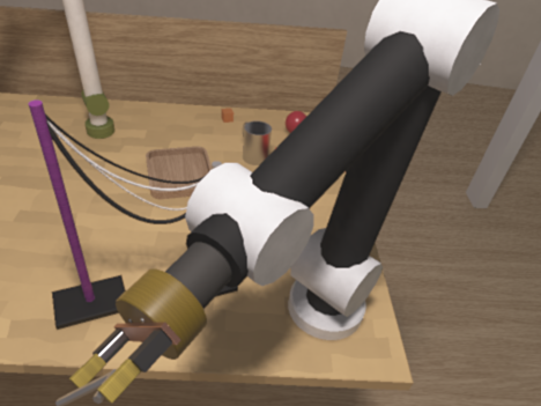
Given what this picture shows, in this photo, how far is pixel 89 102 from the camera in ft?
3.679

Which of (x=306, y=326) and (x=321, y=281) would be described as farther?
(x=306, y=326)

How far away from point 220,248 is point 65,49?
1.275 metres

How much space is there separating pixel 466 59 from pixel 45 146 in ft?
1.716

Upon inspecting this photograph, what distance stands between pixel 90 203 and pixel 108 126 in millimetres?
276

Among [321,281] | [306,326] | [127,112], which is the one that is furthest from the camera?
[127,112]

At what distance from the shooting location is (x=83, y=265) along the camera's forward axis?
723 millimetres

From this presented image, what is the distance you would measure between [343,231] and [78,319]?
0.472m

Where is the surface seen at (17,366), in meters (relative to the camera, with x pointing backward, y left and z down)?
(-0.697, 0.406, 0.262)

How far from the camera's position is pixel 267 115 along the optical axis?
53.94 inches

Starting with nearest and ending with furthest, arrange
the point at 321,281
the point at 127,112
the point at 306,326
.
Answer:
the point at 321,281 < the point at 306,326 < the point at 127,112

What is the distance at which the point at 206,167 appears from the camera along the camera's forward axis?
44.74 inches

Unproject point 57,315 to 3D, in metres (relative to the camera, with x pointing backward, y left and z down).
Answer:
(-0.751, 0.367, 0.193)

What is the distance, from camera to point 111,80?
152.1cm

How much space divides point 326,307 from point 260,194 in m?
0.345

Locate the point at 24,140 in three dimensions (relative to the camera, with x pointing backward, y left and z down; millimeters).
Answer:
(-1158, 644, -164)

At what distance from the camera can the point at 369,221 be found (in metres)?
0.666

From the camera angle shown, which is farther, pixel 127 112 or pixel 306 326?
pixel 127 112

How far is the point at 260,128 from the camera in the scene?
1.173 metres

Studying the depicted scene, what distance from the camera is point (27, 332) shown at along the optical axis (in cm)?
73.7

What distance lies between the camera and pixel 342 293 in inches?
27.81

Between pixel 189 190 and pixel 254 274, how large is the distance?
1.912 feet
